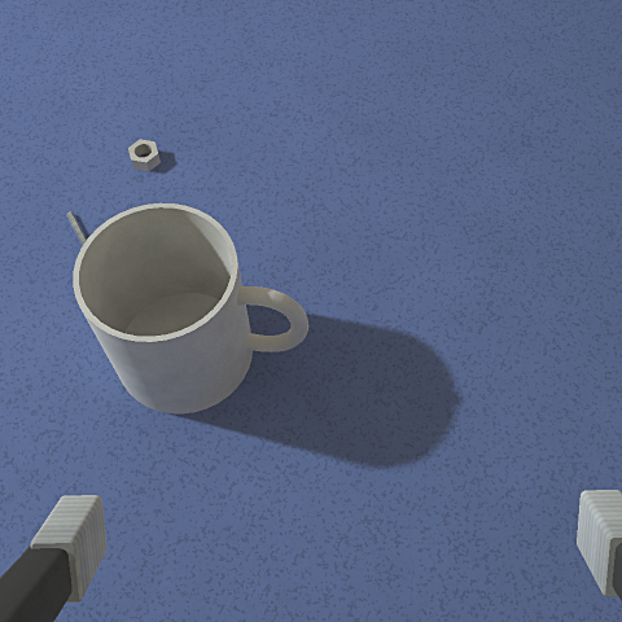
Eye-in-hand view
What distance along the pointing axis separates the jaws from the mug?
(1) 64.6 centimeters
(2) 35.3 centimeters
2
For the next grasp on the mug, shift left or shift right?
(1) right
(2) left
2
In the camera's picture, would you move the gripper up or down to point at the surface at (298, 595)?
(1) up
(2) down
2
